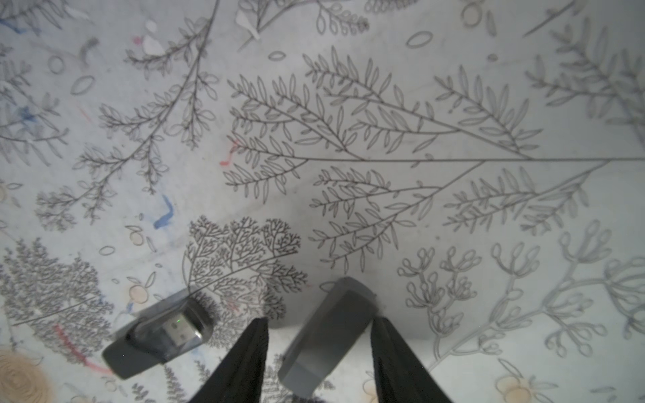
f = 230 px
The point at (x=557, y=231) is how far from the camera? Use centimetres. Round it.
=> 8
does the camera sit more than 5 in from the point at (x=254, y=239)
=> No
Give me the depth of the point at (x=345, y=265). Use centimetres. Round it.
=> 9
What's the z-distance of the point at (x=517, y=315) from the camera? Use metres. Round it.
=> 0.09
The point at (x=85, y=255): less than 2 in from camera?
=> No
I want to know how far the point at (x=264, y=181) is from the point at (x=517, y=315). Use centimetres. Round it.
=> 11
